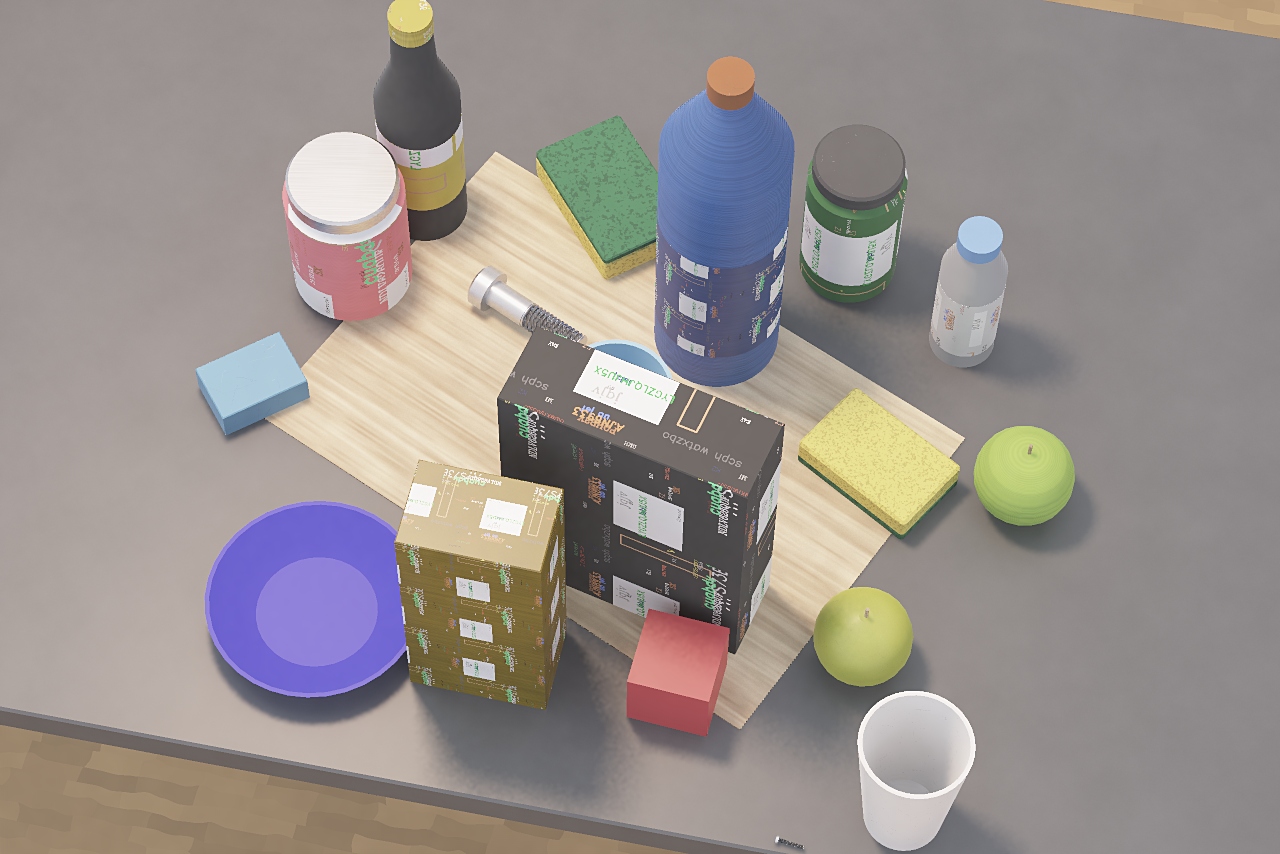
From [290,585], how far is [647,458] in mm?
324

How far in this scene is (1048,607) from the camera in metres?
2.255

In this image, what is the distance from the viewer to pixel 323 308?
2.347 meters

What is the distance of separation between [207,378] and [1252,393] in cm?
73.0

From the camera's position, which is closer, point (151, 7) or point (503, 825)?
point (151, 7)

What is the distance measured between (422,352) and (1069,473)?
46.2 cm

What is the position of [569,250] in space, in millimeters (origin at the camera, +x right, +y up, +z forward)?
(-51, 127, 2391)

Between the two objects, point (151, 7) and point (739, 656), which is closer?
point (739, 656)

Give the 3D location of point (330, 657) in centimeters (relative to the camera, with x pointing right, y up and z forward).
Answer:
(-20.7, -15.4, 222.7)

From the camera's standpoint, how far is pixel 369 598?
2.249 meters

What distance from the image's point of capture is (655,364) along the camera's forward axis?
2.250 metres

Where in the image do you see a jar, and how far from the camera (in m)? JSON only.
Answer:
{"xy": [347, 226], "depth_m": 2.254}

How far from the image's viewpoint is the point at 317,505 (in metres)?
2.260

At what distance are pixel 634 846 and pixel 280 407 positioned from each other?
0.713m

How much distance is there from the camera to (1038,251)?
7.862ft

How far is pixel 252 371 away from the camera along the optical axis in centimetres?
231.1

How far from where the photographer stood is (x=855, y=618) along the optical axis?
2182mm

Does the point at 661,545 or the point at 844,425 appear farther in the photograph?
the point at 844,425
